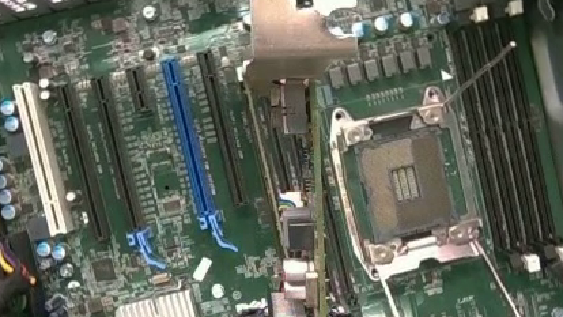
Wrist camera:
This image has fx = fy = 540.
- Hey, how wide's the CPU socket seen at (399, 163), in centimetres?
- 8 centimetres.
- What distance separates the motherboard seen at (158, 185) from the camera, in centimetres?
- 31 centimetres.
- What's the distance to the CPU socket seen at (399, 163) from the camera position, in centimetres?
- 31 centimetres.
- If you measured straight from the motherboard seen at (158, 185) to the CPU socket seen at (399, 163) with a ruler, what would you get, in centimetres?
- 14 centimetres.
